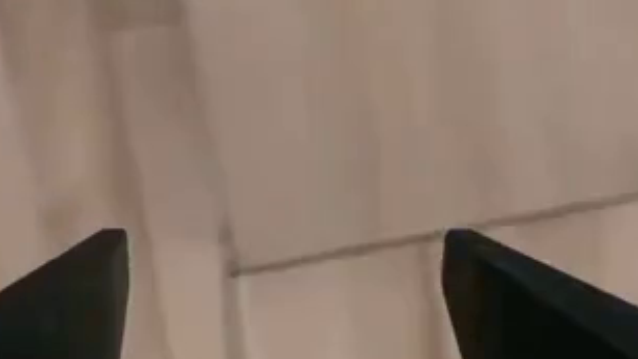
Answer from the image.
Q1. nearer the camera? the spot at column 599, row 256 or the spot at column 177, row 173
A. the spot at column 599, row 256
B. the spot at column 177, row 173
A1. B.

Q2. What is the distance between the camera and the spot at column 348, row 214?
A. 0.285m
B. 0.191m
C. 0.424m
A2. A.

Q3. Range to the spot at column 397, row 79?
A. 0.277m
B. 0.476m
A3. A.

Q4. Checking: how far is the spot at column 40, row 42 from my camera right now?
A. 0.158m
B. 0.526m
C. 0.961m
D. 0.288m
A4. D.

Q5. Please tell me the depth of the spot at column 73, row 304 as seen from the camera.
A. 0.048m
B. 0.075m
A5. B.

Q6. depth of the spot at column 55, row 44
A. 0.084m
B. 0.156m
C. 0.537m
D. 0.289m
A6. D.

